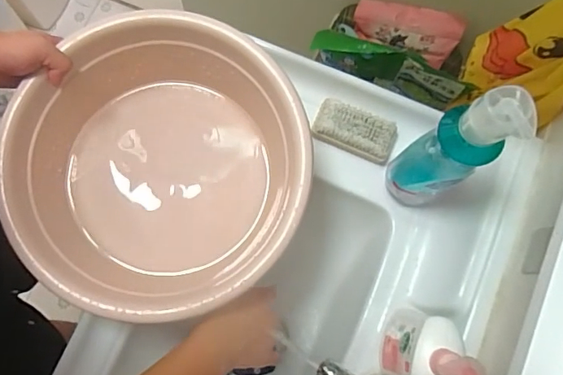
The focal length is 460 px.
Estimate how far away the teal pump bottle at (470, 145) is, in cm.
52.1
